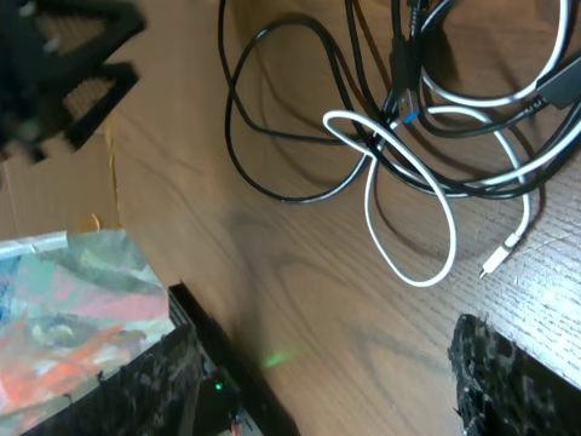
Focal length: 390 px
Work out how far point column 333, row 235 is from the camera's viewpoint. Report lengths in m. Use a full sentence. From the viewpoint of this photo, point column 333, row 235 is 0.296 m away.
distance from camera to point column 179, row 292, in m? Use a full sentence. The z-distance from the camera to point column 179, row 292 is 0.593 m.
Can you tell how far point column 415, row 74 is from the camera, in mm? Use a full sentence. Point column 415, row 74 sits 204 mm from the camera.
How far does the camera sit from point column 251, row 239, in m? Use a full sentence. Point column 251, row 239 is at a depth of 0.402 m.
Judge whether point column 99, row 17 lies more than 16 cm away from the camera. yes
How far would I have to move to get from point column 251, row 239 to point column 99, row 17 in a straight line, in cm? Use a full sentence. The real-world distance between point column 251, row 239 and point column 99, row 17 is approximately 23.0 cm.
